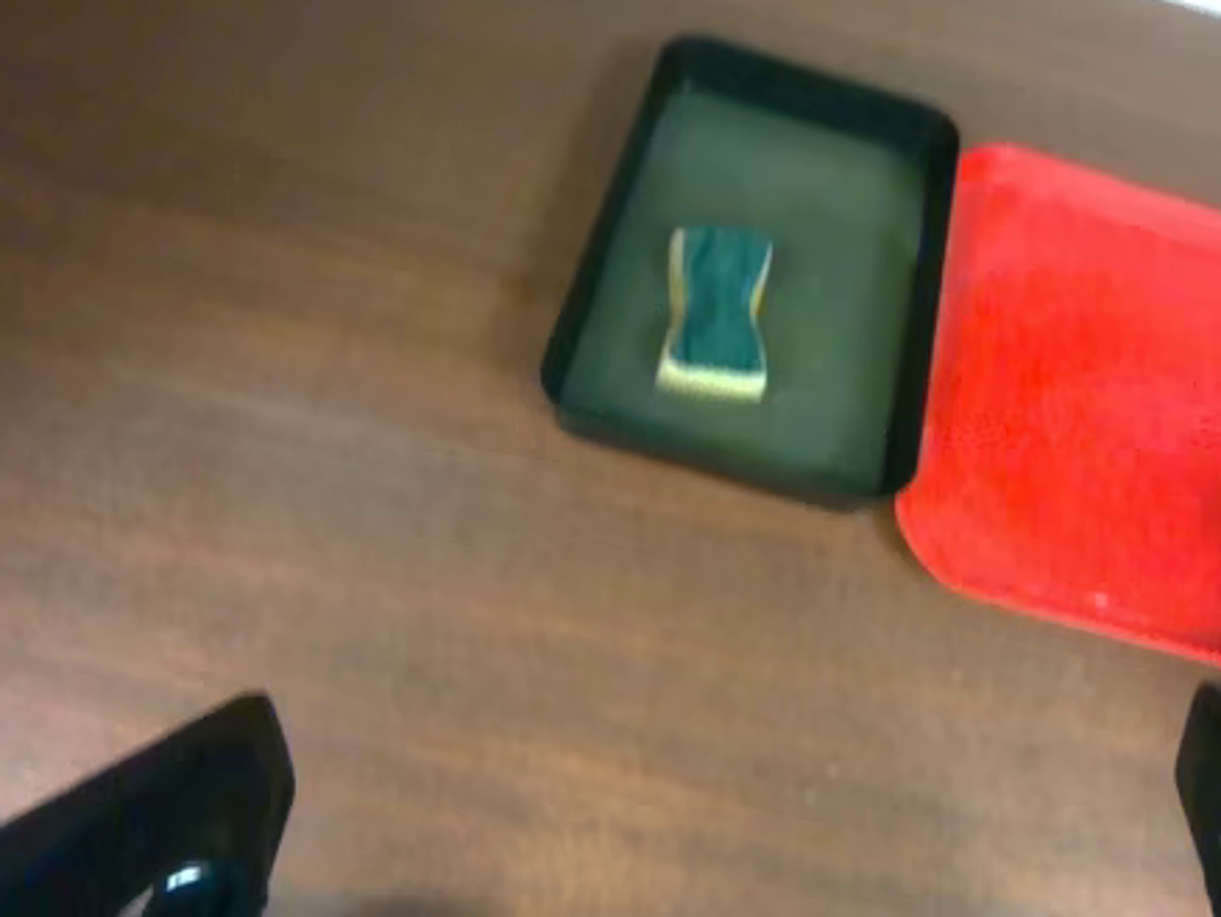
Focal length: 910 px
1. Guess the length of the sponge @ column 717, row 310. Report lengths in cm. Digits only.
9.3
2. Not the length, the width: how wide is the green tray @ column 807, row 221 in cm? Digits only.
19.4
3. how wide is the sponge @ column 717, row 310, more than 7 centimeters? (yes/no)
no
